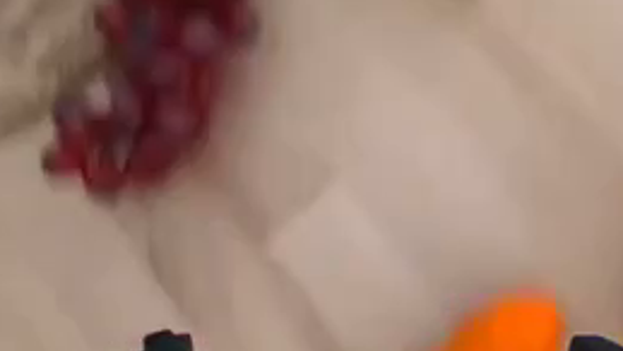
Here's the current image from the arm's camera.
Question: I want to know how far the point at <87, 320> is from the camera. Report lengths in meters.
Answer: It's roughly 0.353 meters from the lens.

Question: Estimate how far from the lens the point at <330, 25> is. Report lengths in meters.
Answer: Approximately 0.340 meters.

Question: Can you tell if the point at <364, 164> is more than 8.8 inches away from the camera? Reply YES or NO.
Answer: YES

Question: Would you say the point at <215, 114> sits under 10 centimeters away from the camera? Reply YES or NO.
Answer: NO

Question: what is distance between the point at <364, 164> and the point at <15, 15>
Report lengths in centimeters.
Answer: ~17.7 centimeters

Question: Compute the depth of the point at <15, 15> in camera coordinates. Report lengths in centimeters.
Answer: That's 36.5 centimeters.

